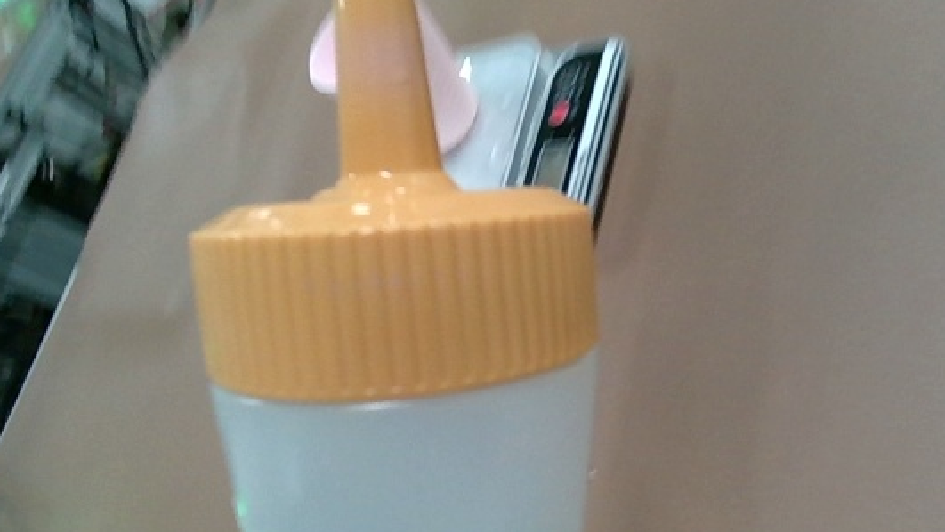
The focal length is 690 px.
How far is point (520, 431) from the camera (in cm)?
9.5
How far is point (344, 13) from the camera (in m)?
0.098
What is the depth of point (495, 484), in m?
0.096
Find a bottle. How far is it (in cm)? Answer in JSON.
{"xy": [399, 324], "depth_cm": 8.5}
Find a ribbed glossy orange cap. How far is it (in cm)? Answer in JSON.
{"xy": [395, 285], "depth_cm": 8.4}
